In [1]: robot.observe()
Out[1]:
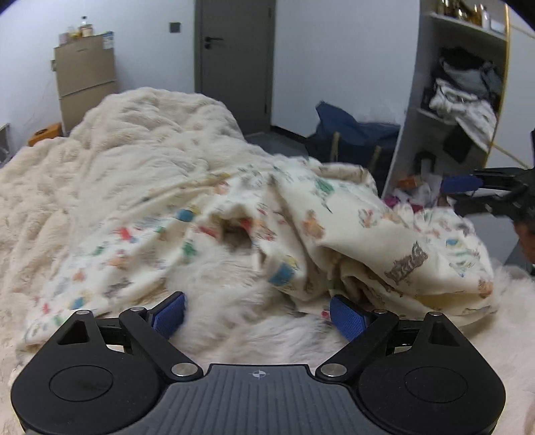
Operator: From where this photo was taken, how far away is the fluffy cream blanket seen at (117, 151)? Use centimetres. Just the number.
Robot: 42.5
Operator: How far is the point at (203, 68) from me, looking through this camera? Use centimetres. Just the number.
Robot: 168.5
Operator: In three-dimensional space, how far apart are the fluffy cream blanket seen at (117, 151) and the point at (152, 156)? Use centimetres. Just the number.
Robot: 12.6
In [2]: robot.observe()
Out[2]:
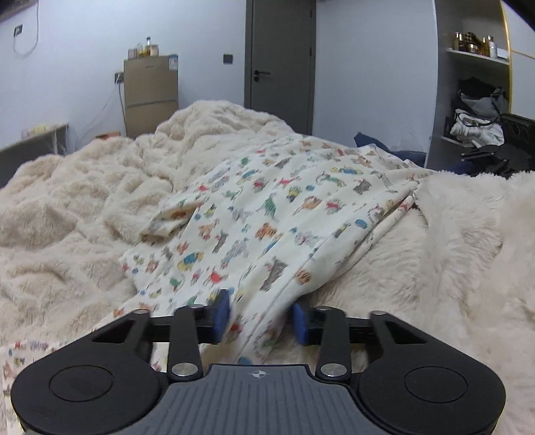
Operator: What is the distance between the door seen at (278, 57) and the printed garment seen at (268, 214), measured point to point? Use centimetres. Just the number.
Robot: 244.3
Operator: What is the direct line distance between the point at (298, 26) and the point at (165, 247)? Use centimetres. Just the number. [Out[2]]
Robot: 267.1
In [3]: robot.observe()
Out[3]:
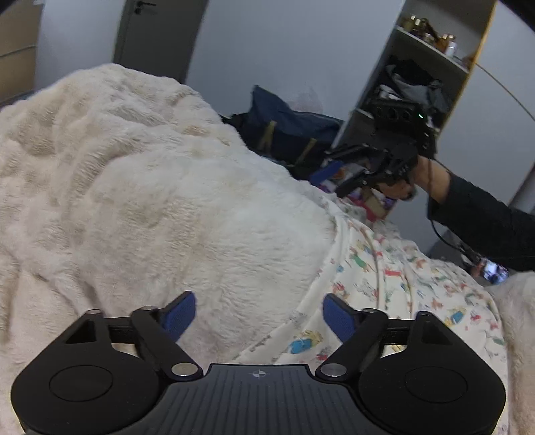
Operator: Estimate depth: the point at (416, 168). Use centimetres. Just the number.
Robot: 32.3
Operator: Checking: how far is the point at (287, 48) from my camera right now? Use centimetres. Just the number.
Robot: 140.7
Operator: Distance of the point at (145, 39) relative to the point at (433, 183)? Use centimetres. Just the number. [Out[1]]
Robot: 220.3
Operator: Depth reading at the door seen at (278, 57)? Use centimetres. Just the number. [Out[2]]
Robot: 193.2
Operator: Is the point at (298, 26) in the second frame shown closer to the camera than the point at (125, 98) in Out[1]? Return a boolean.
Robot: false
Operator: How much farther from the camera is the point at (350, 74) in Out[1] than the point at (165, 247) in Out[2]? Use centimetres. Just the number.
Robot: 120.8
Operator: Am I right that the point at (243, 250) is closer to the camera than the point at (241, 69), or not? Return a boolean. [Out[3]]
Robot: true
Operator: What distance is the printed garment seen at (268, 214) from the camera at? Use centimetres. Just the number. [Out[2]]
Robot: 20.3
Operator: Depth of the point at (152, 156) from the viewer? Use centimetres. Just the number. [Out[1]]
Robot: 37.4
